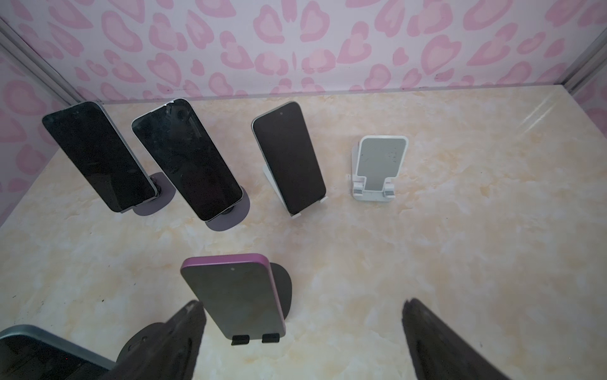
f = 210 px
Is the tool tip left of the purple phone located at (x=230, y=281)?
No.

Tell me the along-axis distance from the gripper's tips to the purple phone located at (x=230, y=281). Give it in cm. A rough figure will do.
Roughly 7 cm.

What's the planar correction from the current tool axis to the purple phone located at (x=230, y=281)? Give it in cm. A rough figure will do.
Aligning the claw with the purple phone located at (x=230, y=281) in gripper coordinates takes 6 cm to the left and 6 cm down.

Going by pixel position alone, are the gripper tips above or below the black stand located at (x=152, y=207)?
The gripper tips appear below the black stand located at (x=152, y=207) in the camera image.

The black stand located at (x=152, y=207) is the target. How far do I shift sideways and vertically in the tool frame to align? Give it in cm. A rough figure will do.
In the gripper frame, pointing the fingers straight at the black stand located at (x=152, y=207) calls for a shift of 27 cm to the left and 11 cm down.

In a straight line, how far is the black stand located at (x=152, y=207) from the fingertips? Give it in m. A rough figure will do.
About 0.40 m from the black stand located at (x=152, y=207).

